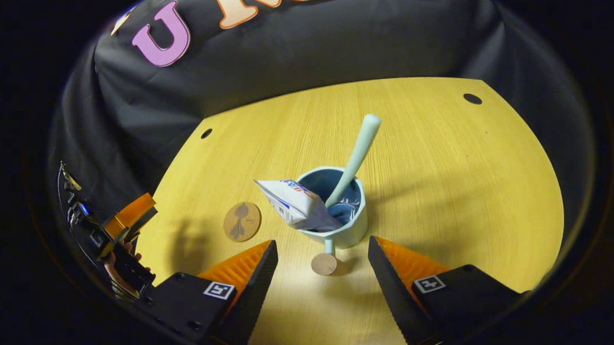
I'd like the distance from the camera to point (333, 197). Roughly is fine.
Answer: About 170 mm.
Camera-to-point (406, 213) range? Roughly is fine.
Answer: About 195 mm.
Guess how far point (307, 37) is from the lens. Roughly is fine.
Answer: About 336 mm.
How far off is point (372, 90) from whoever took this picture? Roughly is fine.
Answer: About 386 mm.
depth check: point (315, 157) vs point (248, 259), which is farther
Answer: Point (315, 157).
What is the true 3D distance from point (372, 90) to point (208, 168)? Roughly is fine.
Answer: About 455 mm.
